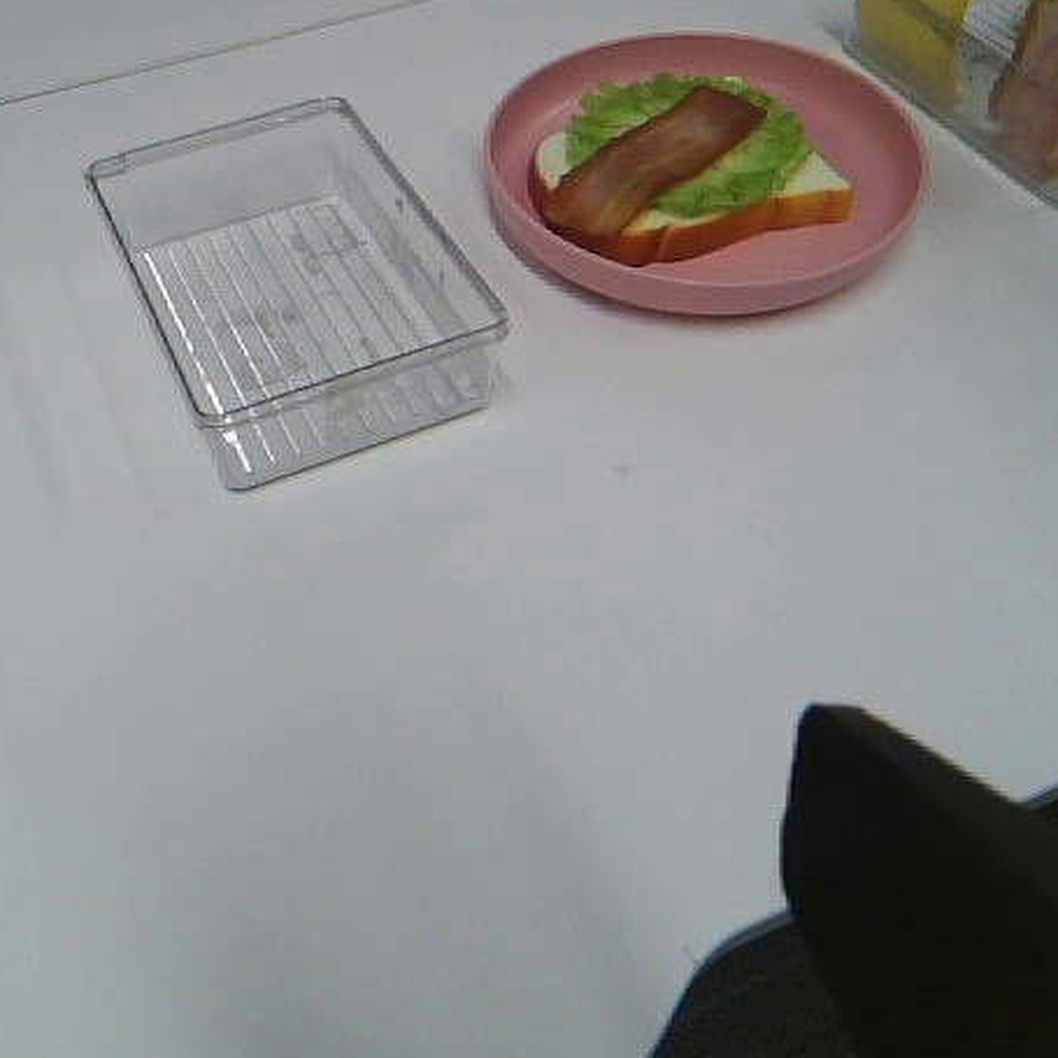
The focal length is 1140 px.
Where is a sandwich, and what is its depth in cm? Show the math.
Location: (673, 168)
Edges: (532, 186), (813, 148)
Apparent span = √((813 - 532)² + (186 - 148)²) = 284 px
Actual span ≈ 13.4 cm
Distance = focal length · actual span / apparent span = 1140 · 13.4 / 284 = 53.8 cm
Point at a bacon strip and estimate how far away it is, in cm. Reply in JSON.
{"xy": [612, 187], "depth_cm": 54.1}
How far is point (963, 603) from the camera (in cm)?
42.1
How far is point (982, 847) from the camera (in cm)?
8.9
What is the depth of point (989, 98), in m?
0.585
